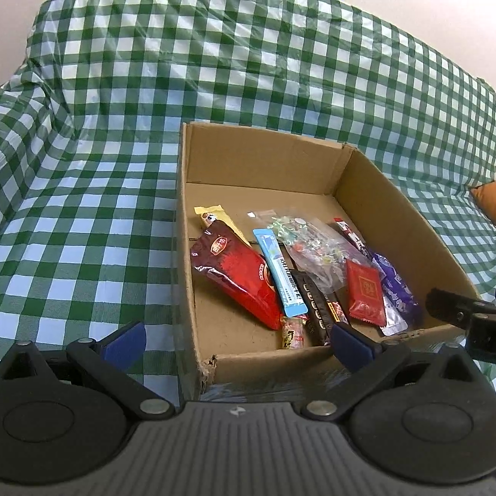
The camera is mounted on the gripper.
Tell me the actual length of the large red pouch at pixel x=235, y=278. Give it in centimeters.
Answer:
About 10.1 centimeters.
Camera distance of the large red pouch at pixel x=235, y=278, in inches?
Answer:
About 10.4 inches.
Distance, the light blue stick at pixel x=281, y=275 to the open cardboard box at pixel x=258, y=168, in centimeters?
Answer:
About 20.7 centimeters.
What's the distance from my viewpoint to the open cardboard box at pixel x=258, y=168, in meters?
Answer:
About 0.428 meters.
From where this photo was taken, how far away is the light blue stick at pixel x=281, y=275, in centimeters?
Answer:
About 29.4 centimeters.
